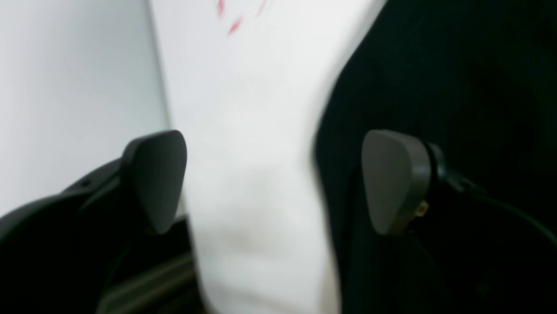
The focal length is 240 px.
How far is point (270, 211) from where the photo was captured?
29.0cm

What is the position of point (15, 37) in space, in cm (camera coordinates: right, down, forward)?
(-37.1, -16.9, 33.7)

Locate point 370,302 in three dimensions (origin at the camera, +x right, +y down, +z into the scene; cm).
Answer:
(8.4, 13.3, 21.6)

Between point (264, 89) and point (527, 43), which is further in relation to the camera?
point (264, 89)

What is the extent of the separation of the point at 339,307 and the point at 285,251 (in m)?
0.08

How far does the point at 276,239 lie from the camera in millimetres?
288

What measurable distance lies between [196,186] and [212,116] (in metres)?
0.12

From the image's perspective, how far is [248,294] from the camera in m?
0.33

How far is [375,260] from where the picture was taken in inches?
8.35

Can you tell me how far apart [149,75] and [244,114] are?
0.27 m

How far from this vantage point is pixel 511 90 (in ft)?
0.51

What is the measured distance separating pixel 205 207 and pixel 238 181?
3.56 inches

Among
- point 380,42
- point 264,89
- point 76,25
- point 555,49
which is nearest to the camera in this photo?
point 555,49

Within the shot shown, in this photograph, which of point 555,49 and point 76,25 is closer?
point 555,49

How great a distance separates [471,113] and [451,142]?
0.94 inches

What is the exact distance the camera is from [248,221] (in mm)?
316

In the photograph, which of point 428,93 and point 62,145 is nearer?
point 428,93

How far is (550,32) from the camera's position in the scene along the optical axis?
0.14m

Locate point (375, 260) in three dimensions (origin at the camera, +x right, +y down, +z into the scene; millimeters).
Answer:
(86, 92, 211)

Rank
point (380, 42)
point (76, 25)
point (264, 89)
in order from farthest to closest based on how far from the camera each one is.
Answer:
point (76, 25) → point (264, 89) → point (380, 42)

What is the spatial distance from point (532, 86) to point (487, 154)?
0.05m

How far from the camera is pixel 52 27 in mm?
364

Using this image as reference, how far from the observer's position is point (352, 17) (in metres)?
0.21
